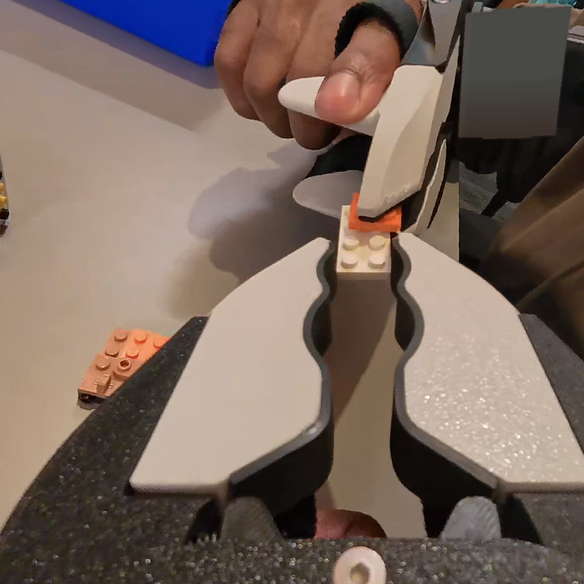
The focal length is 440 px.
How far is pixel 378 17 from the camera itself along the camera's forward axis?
15.0cm

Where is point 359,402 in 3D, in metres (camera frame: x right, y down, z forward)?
(0.039, 0.057, 0.230)

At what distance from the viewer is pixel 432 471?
0.223 feet

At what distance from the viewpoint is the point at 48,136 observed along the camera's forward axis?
0.279 meters

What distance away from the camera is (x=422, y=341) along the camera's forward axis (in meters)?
0.085

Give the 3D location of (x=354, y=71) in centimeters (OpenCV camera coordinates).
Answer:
(2.2, -7.2, 13.9)

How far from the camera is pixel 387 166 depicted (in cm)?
12.7

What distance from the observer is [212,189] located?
294 mm

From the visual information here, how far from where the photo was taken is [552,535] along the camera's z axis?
5.3 centimetres

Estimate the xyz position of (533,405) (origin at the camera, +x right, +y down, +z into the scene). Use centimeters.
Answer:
(4.1, 1.9, 6.9)

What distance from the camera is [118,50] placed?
1.165 ft

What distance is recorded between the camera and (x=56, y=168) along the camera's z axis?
0.876 ft
